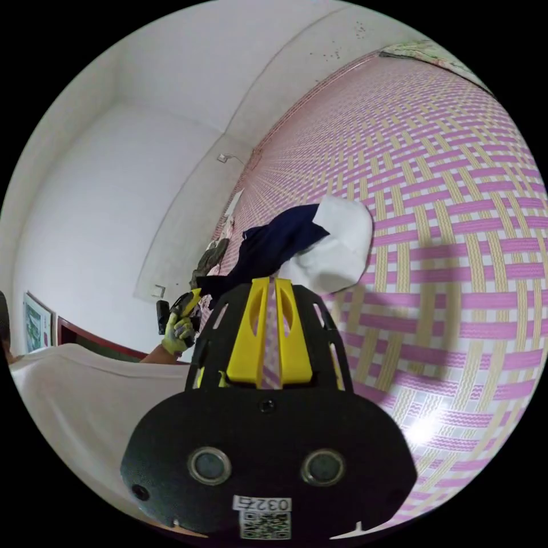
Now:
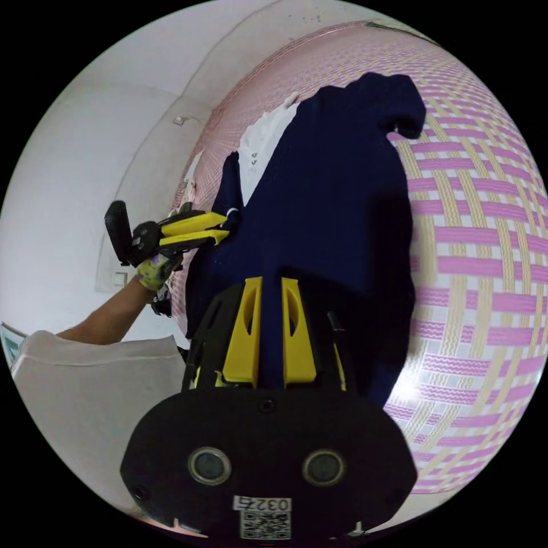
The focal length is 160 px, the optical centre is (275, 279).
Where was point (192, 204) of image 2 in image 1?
[229, 240]
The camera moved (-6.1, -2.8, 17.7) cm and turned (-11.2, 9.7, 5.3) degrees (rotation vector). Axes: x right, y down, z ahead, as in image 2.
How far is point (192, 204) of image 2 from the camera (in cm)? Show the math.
Same point in image 1: (229, 240)
Lens distortion: too large to triangulate
Depth by eye ~ 72.6 cm
